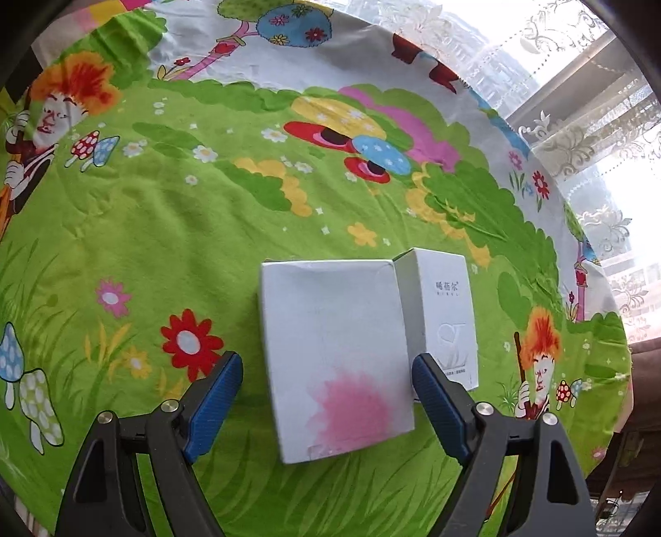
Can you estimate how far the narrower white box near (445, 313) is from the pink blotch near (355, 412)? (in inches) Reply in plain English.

Around 2.8 inches, point to point.

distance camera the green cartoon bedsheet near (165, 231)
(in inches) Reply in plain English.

Estimated at 5.0 inches.

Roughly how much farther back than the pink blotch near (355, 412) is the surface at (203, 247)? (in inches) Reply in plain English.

1.3 inches behind.

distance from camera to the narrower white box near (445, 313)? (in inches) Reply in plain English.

Around 5.0 inches.

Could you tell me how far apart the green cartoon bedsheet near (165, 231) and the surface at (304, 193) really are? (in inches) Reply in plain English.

Looks like 3.6 inches.

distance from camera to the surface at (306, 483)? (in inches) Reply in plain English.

Around 4.5 inches.

